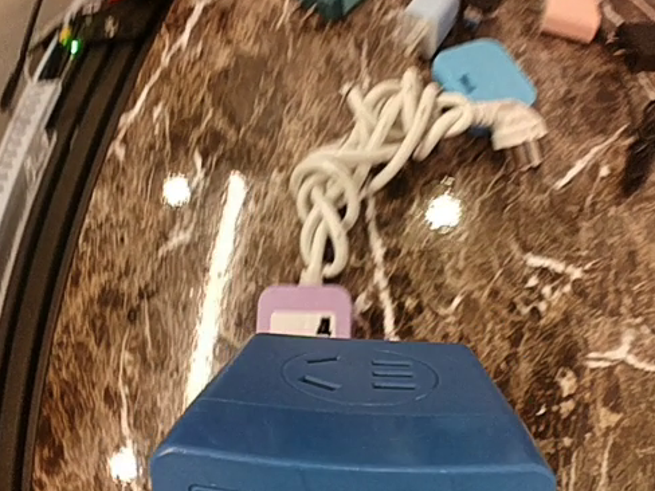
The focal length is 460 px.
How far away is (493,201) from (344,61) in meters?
0.15

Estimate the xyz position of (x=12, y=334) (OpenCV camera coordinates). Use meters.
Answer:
(-0.230, 0.065, 0.279)

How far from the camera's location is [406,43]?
311mm

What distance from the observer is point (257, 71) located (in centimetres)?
32.4

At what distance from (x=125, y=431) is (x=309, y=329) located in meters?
0.14

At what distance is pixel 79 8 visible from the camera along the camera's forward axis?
14.57 inches

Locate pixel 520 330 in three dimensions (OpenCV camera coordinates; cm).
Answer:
(11.1, 4.9, 24.6)

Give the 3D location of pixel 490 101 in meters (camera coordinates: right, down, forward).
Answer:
(0.106, -0.094, 0.277)

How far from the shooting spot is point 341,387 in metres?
0.08

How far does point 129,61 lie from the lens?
34.5 cm

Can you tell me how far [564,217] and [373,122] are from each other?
134 mm

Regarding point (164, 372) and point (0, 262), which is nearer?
point (164, 372)

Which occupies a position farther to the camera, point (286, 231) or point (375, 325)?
point (286, 231)

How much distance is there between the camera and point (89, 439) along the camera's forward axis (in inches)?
9.92

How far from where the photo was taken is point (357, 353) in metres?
0.10

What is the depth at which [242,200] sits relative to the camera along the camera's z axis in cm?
29.1

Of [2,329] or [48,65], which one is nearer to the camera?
[2,329]

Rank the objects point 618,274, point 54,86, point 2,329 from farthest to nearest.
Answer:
point 54,86, point 2,329, point 618,274

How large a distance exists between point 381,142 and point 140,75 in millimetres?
218

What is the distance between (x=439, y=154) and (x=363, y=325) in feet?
0.39

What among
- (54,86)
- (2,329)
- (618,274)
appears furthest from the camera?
(54,86)

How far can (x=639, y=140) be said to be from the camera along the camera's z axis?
268 millimetres

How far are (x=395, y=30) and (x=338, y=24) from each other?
4.4cm
